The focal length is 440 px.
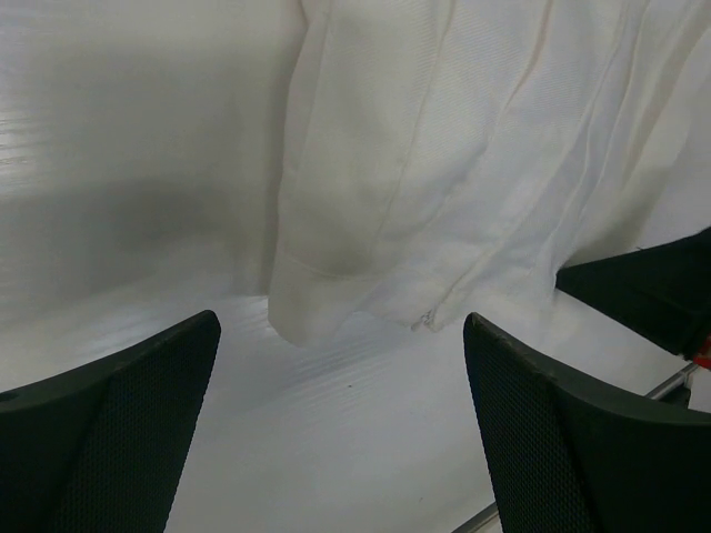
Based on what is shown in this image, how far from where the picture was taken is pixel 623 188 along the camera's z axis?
12.01 inches

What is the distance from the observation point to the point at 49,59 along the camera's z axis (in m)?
0.133

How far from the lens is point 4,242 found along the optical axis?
139mm

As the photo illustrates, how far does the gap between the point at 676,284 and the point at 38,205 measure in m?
0.306

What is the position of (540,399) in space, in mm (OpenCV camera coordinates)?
(37, 26, 87)

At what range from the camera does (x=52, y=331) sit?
0.502ft

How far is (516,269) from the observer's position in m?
0.258

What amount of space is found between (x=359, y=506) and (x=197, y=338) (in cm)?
18.7

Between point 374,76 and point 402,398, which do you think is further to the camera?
point 402,398

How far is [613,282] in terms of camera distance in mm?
266

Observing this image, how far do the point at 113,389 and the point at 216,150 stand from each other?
4.16 inches

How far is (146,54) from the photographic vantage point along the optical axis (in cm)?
14.6

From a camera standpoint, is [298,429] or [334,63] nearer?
[334,63]

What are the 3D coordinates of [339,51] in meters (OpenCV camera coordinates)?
(-0.005, -0.073, 0.145)

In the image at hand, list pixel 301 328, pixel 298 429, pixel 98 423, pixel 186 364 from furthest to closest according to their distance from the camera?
pixel 298 429 > pixel 301 328 > pixel 186 364 > pixel 98 423

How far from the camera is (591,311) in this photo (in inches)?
13.73

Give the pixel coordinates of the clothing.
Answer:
(443,143)

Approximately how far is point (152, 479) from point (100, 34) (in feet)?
0.440
